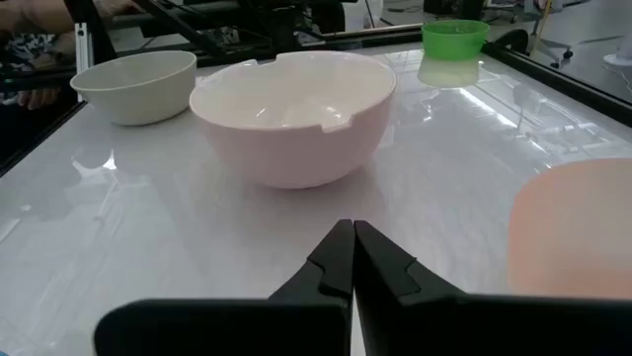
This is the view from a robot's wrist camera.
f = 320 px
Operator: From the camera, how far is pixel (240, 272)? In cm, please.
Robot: about 24.2 centimeters
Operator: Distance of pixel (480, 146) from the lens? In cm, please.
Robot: about 36.5 centimeters
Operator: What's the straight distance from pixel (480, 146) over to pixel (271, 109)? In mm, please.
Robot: about 246 millimeters
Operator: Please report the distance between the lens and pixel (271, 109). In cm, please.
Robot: about 37.4 centimeters
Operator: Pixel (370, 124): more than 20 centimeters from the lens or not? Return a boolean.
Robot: true
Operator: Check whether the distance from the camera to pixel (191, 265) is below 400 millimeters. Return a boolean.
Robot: true
